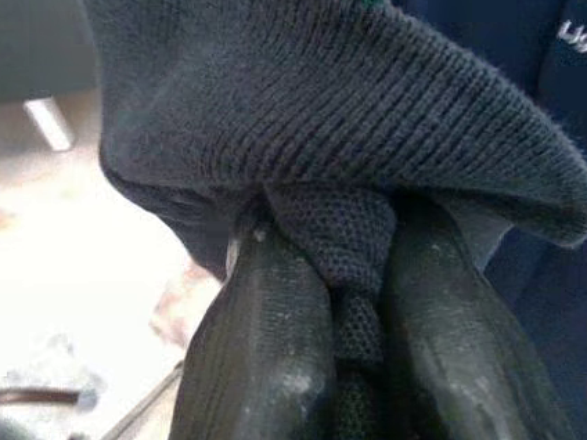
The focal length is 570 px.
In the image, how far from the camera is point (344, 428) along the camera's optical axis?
0.207ft

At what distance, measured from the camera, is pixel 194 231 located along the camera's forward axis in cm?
11.7

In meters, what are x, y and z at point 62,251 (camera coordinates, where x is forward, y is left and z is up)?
(0.998, 0.407, -0.054)

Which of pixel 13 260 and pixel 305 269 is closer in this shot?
pixel 305 269

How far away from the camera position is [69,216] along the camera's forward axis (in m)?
1.045

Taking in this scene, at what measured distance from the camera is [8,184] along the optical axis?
1.106 metres

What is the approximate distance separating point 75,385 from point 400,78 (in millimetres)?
886

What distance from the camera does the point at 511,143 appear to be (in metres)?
0.066

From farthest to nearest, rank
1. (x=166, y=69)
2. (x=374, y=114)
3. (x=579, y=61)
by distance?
1. (x=579, y=61)
2. (x=166, y=69)
3. (x=374, y=114)

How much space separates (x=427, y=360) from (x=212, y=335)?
2.3 cm

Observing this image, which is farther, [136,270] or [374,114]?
[136,270]

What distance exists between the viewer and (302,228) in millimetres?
67

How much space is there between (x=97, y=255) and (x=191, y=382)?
0.983 meters

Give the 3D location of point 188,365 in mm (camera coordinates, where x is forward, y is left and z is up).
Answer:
(63, 11, -16)

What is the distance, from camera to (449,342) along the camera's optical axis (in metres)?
0.057

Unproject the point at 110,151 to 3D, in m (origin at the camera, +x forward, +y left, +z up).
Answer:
(0.104, 0.034, 0.013)

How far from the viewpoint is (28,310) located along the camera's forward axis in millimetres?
930

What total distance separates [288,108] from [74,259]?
996mm

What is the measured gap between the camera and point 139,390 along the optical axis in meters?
0.830

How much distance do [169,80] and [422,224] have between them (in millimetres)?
42

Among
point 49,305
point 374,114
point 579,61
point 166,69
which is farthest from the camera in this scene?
point 49,305

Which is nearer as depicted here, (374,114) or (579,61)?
(374,114)
